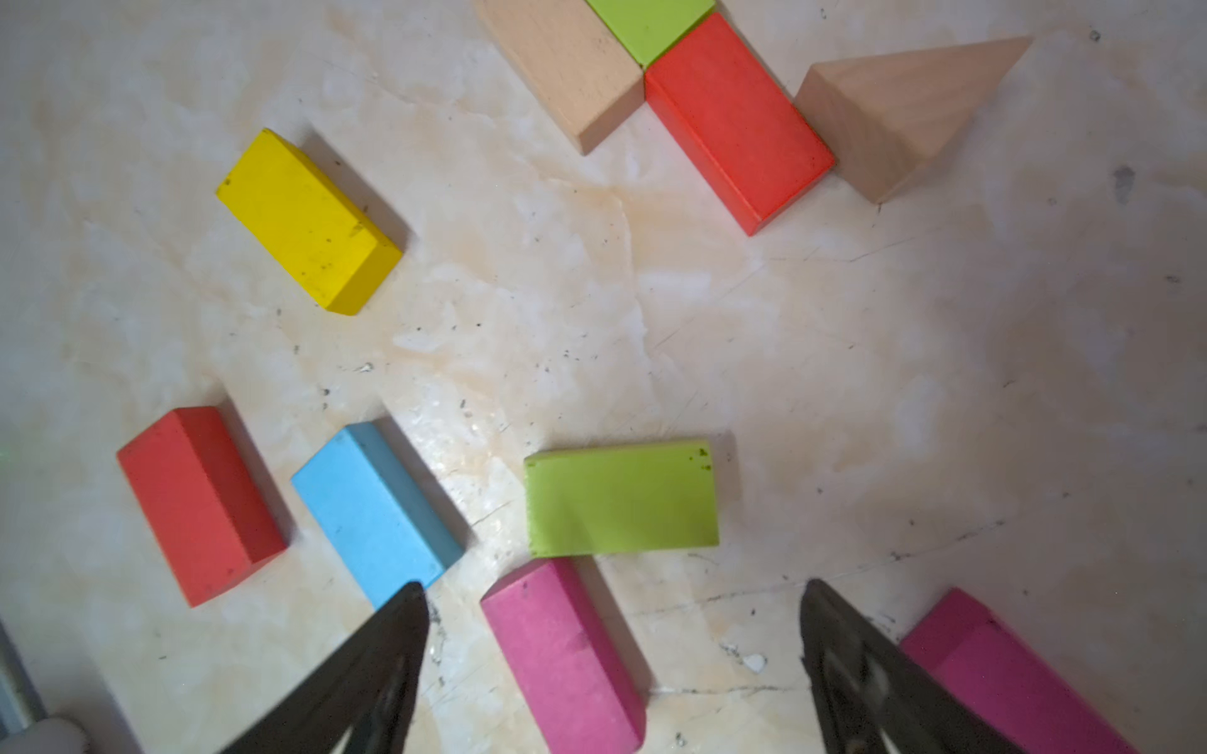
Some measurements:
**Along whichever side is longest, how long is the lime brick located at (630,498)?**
5.9cm

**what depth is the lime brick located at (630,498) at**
13.3cm

